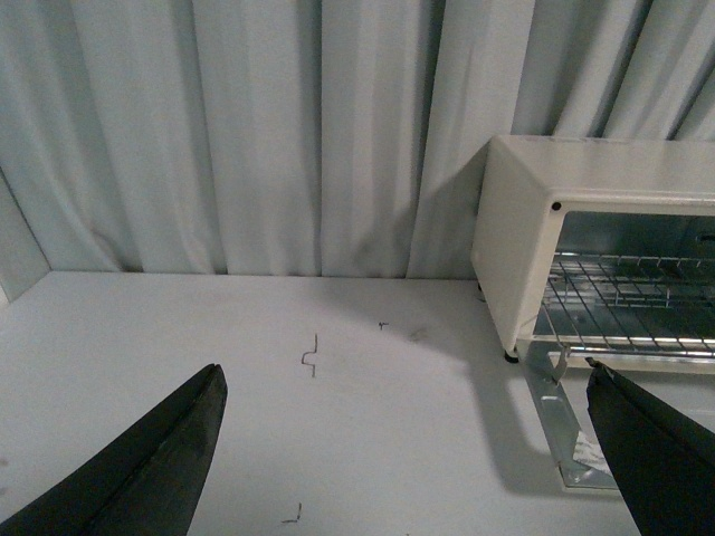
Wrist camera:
<question>Please give distance of pixel x=369, y=173 from pixel x=648, y=314. Measure in centimetres. Digits only.</question>
<answer>35.4</answer>
<question>How far back from the lens is pixel x=355, y=35? Measure in centimetres. Digits only.</question>
<answer>44.9</answer>
<question>Locate the oven with one point.</question>
<answer>x=536, y=223</answer>
